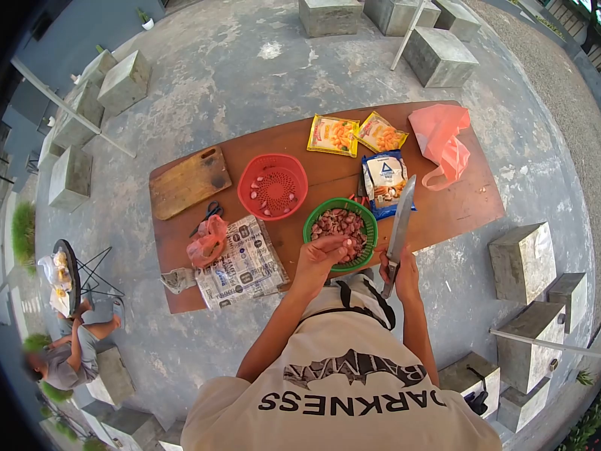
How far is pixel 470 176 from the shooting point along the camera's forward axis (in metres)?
0.774

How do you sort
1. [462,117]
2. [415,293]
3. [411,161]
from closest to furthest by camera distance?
[415,293], [462,117], [411,161]

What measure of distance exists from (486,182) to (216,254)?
1127mm

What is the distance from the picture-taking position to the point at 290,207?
2.622ft

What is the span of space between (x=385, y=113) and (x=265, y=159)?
520 millimetres

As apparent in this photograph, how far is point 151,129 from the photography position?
173.4cm

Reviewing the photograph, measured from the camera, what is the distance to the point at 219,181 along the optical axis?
80.2 cm

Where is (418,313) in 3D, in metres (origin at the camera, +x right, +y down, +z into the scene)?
(0.229, 0.177, 0.389)

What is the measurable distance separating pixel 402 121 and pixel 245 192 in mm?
682

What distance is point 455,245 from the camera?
1.442 meters

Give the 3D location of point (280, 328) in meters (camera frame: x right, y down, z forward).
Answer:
(-0.041, 0.195, 0.407)

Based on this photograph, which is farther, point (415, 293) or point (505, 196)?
point (505, 196)

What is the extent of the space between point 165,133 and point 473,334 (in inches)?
125.45

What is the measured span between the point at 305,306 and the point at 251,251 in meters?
0.378

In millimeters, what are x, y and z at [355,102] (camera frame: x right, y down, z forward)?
(425, -992, 1635)

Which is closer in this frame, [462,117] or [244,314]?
[462,117]

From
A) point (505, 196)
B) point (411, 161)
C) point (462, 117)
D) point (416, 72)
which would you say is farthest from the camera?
point (416, 72)

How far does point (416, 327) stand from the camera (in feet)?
1.266

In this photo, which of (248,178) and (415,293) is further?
(248,178)

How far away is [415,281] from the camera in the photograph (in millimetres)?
398

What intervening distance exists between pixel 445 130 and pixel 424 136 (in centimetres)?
14.1

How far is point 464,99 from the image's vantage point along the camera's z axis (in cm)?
159.7

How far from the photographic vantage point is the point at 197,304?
82.3 cm
